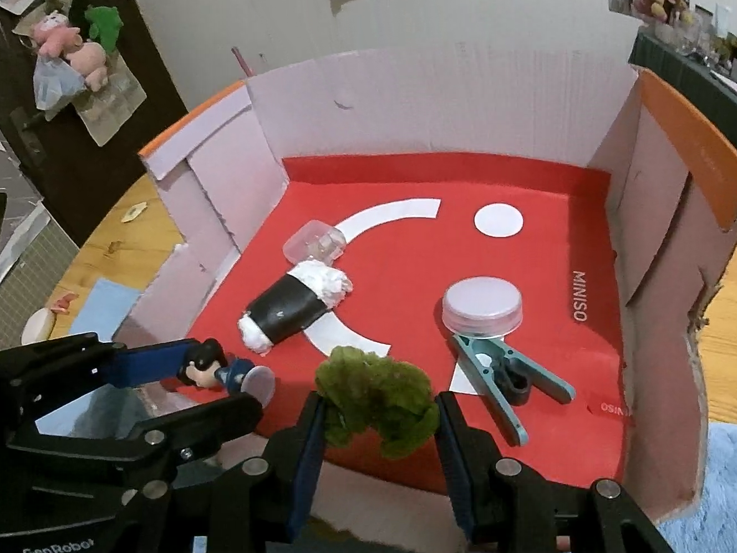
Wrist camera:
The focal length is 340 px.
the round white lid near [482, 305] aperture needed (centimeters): 4
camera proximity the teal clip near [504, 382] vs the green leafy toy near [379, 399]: green leafy toy
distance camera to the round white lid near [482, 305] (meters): 0.15
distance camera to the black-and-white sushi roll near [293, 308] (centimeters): 18
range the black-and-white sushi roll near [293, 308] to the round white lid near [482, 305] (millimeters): 96
